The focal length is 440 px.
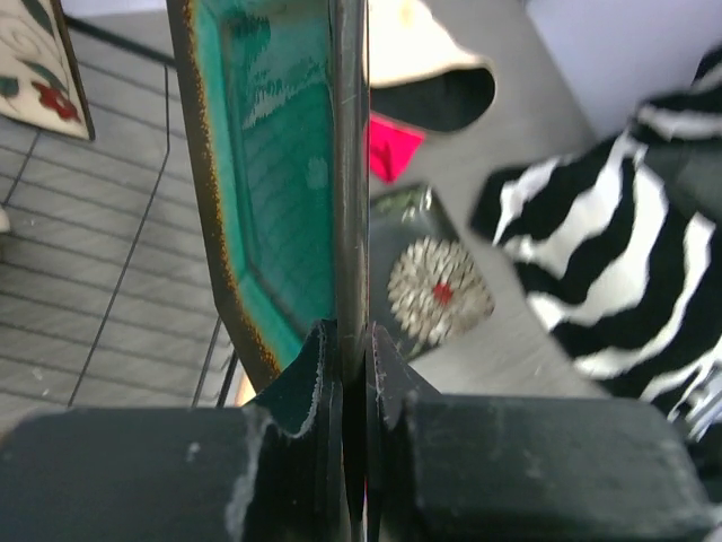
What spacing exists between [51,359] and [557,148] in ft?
2.40

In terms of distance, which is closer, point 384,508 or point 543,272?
point 384,508

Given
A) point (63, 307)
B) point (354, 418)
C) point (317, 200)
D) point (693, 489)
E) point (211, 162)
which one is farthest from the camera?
point (63, 307)

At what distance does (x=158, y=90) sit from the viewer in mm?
499

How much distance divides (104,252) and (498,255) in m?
0.47

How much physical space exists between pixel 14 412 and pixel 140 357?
104mm

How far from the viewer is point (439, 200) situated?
57.4 centimetres

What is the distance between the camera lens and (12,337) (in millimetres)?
383

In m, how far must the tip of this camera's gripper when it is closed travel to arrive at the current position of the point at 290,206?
0.05

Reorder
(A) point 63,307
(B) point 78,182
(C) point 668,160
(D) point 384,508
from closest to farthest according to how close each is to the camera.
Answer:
(D) point 384,508 < (A) point 63,307 < (B) point 78,182 < (C) point 668,160

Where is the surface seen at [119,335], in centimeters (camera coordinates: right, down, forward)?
(-22.9, 5.9, 41.3)

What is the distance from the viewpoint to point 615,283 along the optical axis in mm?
538

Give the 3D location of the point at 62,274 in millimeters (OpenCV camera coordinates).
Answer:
(-280, 1, 410)

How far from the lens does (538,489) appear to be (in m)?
0.03

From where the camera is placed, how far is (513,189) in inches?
23.69

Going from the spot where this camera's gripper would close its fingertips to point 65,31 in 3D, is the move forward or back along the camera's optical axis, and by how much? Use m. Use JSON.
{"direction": "forward", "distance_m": 0.171}

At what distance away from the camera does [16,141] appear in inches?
16.98

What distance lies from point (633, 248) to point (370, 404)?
55.8 centimetres

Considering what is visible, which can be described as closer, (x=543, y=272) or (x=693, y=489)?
(x=693, y=489)

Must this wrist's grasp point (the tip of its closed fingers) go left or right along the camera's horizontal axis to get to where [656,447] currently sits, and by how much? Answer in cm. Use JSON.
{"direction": "right", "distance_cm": 2.5}

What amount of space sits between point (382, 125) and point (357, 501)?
517mm

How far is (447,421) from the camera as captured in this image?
0.03m

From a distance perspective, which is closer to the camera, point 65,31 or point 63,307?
point 65,31

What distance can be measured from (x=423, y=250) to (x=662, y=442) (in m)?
0.54

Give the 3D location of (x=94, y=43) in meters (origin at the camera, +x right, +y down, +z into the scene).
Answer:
(-0.299, -0.256, 0.488)

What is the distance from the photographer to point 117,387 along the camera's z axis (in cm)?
40.1

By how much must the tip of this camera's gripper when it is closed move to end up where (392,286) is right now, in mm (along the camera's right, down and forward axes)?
(39, -3, 386)
